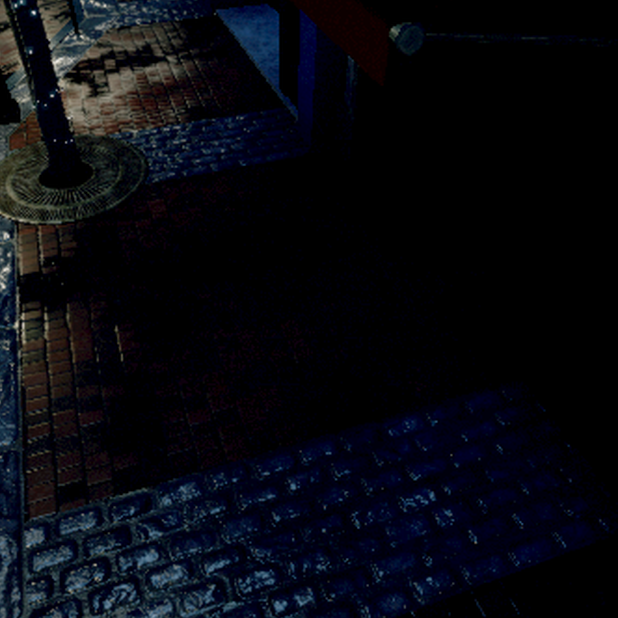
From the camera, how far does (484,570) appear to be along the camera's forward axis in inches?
151

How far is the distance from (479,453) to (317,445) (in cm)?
116

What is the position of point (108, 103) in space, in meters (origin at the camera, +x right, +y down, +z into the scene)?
(-2.83, -2.89, 8.04)

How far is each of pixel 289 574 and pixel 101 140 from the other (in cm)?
574

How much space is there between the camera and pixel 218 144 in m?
7.32

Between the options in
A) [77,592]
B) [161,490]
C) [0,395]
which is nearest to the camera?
[77,592]

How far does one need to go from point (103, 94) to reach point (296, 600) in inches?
286

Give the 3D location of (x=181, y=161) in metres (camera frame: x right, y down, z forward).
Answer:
(-1.56, -1.80, 7.02)

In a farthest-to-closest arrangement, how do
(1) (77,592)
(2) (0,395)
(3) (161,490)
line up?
(2) (0,395), (3) (161,490), (1) (77,592)

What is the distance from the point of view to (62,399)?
4581 millimetres

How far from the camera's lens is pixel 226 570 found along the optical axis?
3.74 metres

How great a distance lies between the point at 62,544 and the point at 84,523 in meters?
0.18

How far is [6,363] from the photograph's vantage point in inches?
187

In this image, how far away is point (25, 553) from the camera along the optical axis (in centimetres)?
372

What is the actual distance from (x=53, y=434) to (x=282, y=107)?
5.50 metres

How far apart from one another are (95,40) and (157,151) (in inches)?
153

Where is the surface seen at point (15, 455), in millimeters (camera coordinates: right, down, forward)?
(-2133, 1047, 4197)

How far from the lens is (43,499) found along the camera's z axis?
4.00 m

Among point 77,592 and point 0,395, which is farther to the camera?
point 0,395

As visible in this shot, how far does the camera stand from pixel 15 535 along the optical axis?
380 centimetres

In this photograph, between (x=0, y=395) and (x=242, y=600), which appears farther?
(x=0, y=395)

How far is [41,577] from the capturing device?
11.9ft
